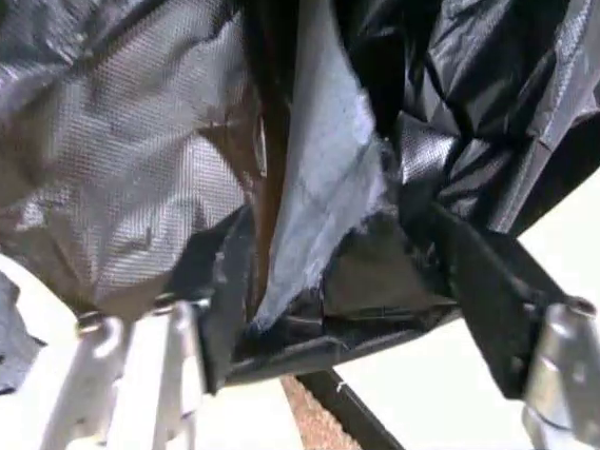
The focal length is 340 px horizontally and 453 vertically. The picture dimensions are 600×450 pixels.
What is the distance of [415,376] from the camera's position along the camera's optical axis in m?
0.397

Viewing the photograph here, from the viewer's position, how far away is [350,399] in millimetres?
449

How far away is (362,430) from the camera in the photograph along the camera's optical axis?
457 mm

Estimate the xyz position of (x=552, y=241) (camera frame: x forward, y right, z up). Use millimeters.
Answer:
(288, 216, -11)

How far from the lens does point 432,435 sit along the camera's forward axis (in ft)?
1.373

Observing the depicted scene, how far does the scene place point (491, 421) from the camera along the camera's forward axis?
14.79 inches

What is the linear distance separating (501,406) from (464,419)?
0.145 feet

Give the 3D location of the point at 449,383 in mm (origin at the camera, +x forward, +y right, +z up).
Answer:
(382, 168, -133)

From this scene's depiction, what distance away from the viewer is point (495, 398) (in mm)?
365

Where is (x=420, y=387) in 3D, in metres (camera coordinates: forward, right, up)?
(0.400, 0.141, -0.143)

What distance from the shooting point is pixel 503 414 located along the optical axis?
368mm

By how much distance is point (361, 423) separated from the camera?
0.455 m

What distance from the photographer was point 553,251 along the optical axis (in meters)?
0.290
